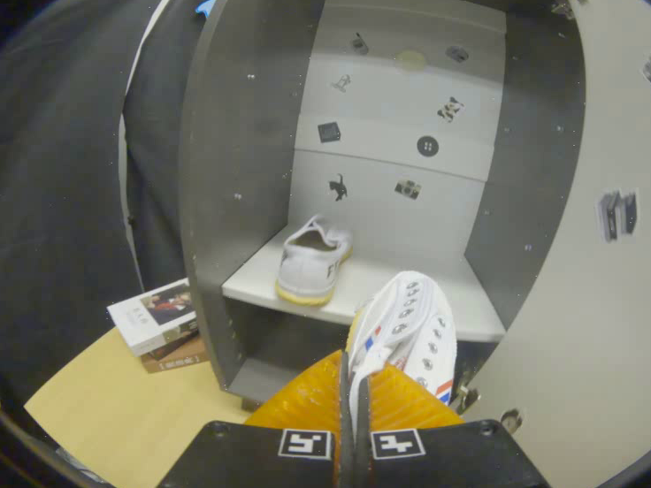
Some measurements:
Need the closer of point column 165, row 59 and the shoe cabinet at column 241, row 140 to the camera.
The shoe cabinet at column 241, row 140 is the nearer one.
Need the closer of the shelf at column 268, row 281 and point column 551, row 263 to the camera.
Point column 551, row 263 is the nearer one.
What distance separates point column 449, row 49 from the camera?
It's 37.2 centimeters away.
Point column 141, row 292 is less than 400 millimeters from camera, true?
no
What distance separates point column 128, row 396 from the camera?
Maybe 41.3 centimeters.
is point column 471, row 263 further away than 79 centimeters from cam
no
